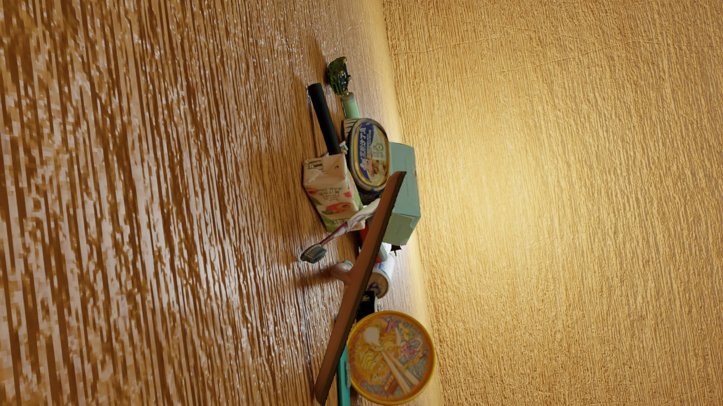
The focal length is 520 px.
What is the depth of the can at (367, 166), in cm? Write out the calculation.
Edge pixels: (361, 117), (370, 202)
Physical size parallel to the image plane ≈ 14.0 cm
Size in the image = √((370 - 361)² + (202 - 117)²) = 85 px
Distance = focal length · physical size / size in the image = 520 · 14.0 / 85 = 85.6 cm
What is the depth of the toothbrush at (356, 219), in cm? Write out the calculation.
Edge pixels: (300, 259), (379, 201)
Physical size parallel to the image plane ≈ 11.7 cm
Size in the image = √((379 - 300)² + (259 - 201)²) = 98 px
Distance = focal length · physical size / size in the image = 520 · 11.7 / 98 = 62.1 cm
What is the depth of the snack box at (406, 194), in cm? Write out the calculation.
Edge pixels: (406, 144), (400, 245)
Physical size parallel to the image plane ≈ 17.0 cm
Size in the image = √((406 - 400)² + (245 - 144)²) = 101 px
Distance = focal length · physical size / size in the image = 520 · 17.0 / 101 = 87.5 cm
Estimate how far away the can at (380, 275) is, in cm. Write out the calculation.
Edge pixels: (391, 252), (377, 298)
Physical size parallel to the image plane ≈ 8.5 cm
Size in the image = √((391 - 377)² + (298 - 252)²) = 48 px
Distance = focal length · physical size / size in the image = 520 · 8.5 / 48 = 92.1 cm
